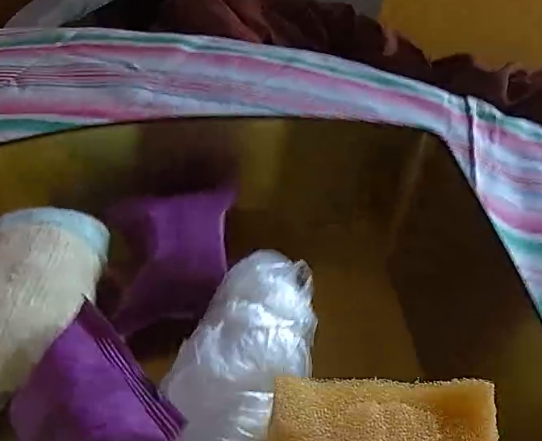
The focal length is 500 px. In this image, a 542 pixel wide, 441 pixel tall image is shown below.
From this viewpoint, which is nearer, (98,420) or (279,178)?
(98,420)

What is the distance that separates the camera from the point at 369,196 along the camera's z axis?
23.2 cm

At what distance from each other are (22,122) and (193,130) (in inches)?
6.73

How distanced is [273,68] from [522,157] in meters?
0.188

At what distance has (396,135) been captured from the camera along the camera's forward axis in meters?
0.209

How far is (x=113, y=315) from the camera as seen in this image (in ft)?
0.561

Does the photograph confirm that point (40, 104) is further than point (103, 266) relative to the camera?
Yes

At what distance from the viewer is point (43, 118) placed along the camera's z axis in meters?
0.305

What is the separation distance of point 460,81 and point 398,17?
1.550ft

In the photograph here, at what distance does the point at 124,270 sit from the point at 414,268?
0.123m

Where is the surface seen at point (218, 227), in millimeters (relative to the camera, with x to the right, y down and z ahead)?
(-20, 2, 189)

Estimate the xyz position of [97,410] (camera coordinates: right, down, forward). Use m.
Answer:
(-0.048, 0.046, 0.119)

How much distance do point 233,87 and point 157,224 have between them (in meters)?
0.176

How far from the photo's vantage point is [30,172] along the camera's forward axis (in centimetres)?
20.4

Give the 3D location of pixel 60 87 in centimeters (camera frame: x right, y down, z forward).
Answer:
(-15.6, -10.6, 33.6)

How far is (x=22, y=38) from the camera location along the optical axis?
42.1cm

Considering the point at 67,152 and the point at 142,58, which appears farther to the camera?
the point at 142,58

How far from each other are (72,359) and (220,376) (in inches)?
1.73

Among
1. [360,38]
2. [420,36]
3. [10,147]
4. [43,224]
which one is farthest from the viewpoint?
[420,36]

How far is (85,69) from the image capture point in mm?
357

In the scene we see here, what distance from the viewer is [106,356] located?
134mm

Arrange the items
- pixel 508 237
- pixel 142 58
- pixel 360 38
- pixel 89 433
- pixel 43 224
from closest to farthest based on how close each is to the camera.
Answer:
pixel 89 433 < pixel 43 224 < pixel 508 237 < pixel 142 58 < pixel 360 38

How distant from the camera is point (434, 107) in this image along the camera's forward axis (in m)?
0.341
